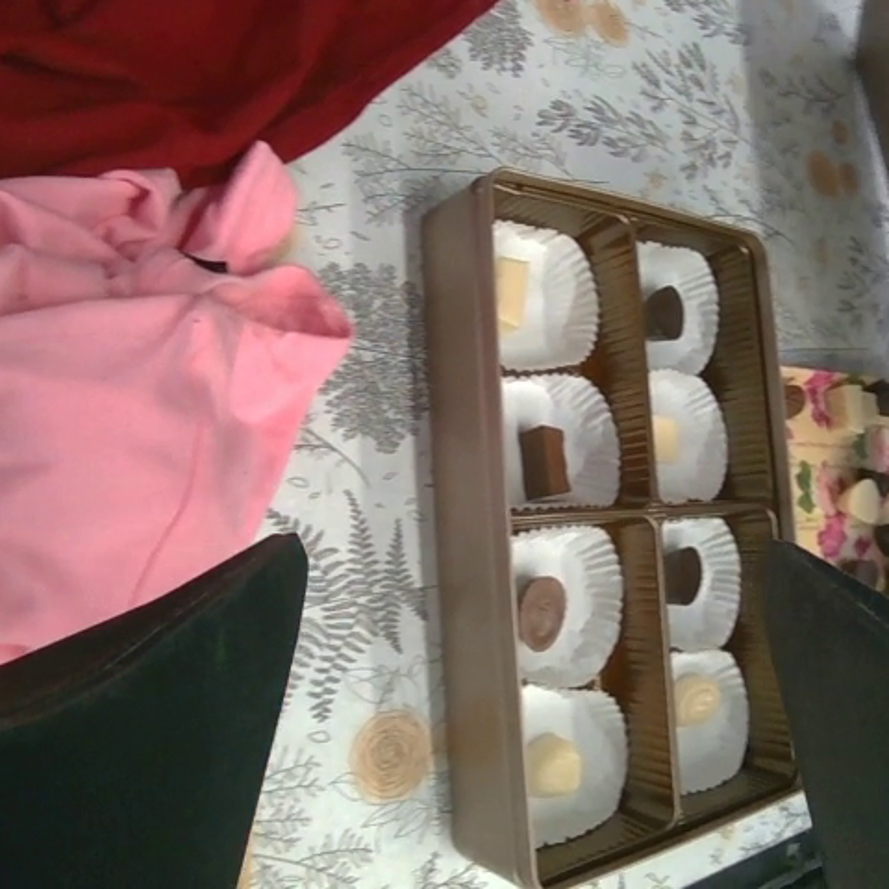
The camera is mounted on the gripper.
What forward advance puts the fingertips level with the brown box located at [599, 217]? I need it in centimetres. Number only. Answer: 27.9
how far from the chocolate located at [539, 610] are the gripper tips right now
I need it in centimetres. Number only. Answer: 25.0
Question for the scene: gripper goes 50 centimeters ahead in its facing direction — is the white paper cup located at [550, 343] still beyond it? Answer: No
how much left or right till im lined up with the brown box located at [599, 217]
I need it in centimetres. Answer: right by 2.9
My fingers vs the white paper cup located at [550, 343]: how far apart, left to right? I need it in centimetres. Answer: right by 0.4
